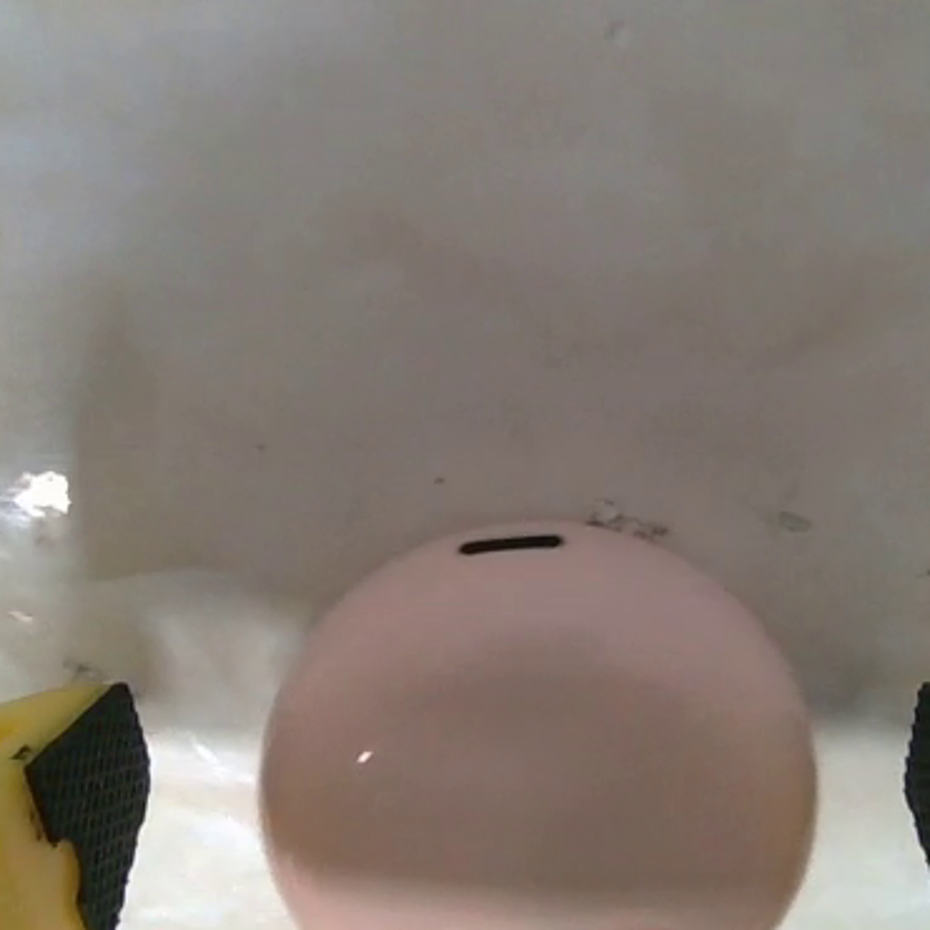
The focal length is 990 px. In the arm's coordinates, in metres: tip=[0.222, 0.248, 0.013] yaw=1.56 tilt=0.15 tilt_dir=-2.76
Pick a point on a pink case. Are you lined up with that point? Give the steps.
Pink case: at (537, 740)
Going straight down, the gripper lands at: (531, 734)
Gap right in the picture ≈ 0.001 m
Gap up in the picture ≈ 0.009 m
Picture right, in the arm's axes = (cos(yaw), sin(yaw)) = (cos(1.56), sin(1.56)) = (0.011, 1.000)
Picture up, in the arm's axes = (-sin(yaw), cos(yaw)) = (-1.000, 0.011)
Move = gap right * picture right + gap up * picture up = 0.001 * (0.011, 1.000) + 0.009 * (-1.000, 0.011) = (-0.009, 0.001) m
Target = tip + move = (0.222, 0.248) + (-0.009, 0.001) = (0.213, 0.249) m
Distance to move = sqrt((-0.009)^2 + 0.001^2) = 0.009 m
Lined up (within 0.02 m)? 0.009 < 0.02, so yes
